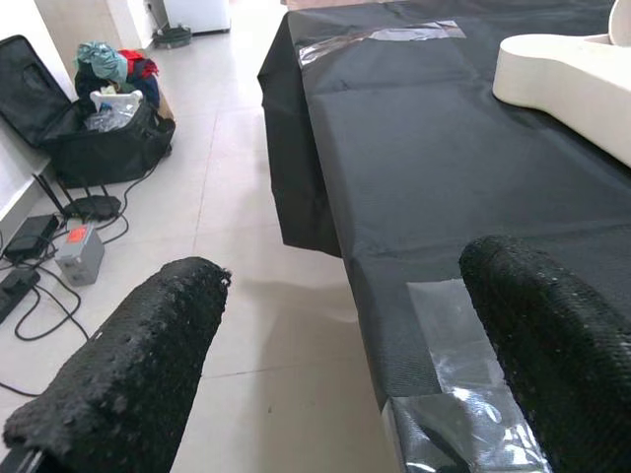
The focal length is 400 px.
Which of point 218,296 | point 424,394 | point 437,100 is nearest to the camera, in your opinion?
point 218,296

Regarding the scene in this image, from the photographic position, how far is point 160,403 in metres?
0.067

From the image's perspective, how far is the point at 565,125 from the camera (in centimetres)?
26.9

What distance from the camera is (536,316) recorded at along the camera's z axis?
0.073 meters

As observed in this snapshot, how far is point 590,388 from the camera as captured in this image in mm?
60

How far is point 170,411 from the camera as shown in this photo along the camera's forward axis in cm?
7.0

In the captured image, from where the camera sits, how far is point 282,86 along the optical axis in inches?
27.55

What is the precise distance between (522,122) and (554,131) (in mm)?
22

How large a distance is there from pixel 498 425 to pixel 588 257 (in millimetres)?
94

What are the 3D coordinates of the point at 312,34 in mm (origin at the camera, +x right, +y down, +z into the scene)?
(-5, -255, 496)

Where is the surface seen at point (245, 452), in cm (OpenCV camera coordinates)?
(-14.3, 42.7, 81.6)

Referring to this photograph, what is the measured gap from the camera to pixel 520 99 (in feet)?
0.966

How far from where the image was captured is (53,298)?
119.4cm

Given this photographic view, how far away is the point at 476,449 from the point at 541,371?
6.7 cm

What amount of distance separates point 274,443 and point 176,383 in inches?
33.49

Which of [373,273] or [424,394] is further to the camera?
[373,273]

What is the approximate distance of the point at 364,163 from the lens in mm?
254

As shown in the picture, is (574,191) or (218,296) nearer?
(218,296)

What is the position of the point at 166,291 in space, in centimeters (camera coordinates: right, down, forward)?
(-2.8, 1.0, 7.7)

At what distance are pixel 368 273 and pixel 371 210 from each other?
0.047 metres

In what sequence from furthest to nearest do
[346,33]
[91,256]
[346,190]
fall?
1. [91,256]
2. [346,33]
3. [346,190]

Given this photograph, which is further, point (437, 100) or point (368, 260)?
point (437, 100)
